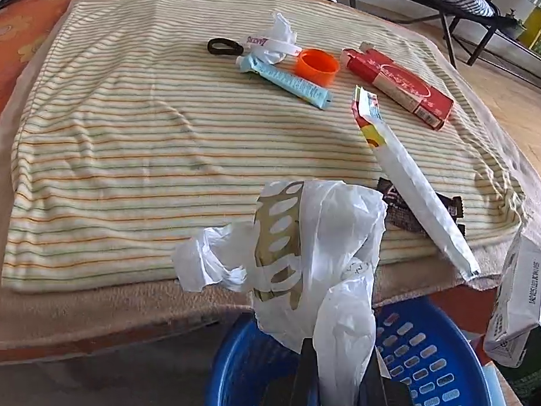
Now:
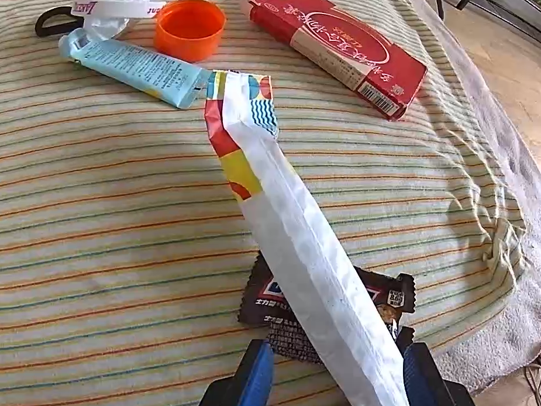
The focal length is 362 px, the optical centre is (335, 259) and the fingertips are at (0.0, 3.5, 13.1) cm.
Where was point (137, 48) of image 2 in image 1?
[287, 72]
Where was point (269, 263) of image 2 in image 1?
[390, 179]
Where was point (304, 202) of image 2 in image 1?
[406, 153]
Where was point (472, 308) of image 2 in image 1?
[494, 229]
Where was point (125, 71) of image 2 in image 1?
[288, 83]
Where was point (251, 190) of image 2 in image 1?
[379, 143]
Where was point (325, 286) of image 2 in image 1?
[421, 188]
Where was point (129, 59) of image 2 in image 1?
[287, 78]
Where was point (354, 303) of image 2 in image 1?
[436, 201]
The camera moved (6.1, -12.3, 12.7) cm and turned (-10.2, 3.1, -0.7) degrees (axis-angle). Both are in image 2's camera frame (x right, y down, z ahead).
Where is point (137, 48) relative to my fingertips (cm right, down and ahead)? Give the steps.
Match in image 1: (287, 72)
Lens distortion: too large to triangulate
Depth ≈ 17.4 cm
Right of the camera ≈ -12.5 cm
Down from the camera ≈ -13.3 cm
From the fingertips = (right, down, depth) − fingertips = (-12.5, -13.3, 17.4) − (0.0, 3.5, 13.1) = (-12.5, -16.8, 4.3) cm
Between the fingers? no
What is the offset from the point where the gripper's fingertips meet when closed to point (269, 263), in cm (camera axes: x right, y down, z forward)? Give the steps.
Match in image 1: (390, 179)
Lens distortion: small
With the camera's turn undone = (390, 179) rotated by (10.2, -3.1, 0.7) degrees = (374, 109)
Shift in y = 109 − 263 = -154 px
Pixels from centre = 109 − 259 = -150 px
Depth = (focal length × move down − pixels from centre × move ahead) / shift = (362 × (-12.3) − (-150) × 12.7) / (-154) = (-4452.6 − (-1905)) / (-154) = -2547.6 / (-154) = 16.5 cm
Right of the camera = (x − centre x) × depth / focal length = (269 − 335) × 16.5 / 362 = -3.0 cm
Down from the camera = (y − centre y) × depth / focal length = (263 − 259) × 16.5 / 362 = 0.2 cm
From the fingertips = (right, down, depth) − fingertips = (-3.0, 0.2, 16.5) − (0.0, 3.5, 13.1) = (-3.0, -3.3, 3.4) cm
Between the fingers? no
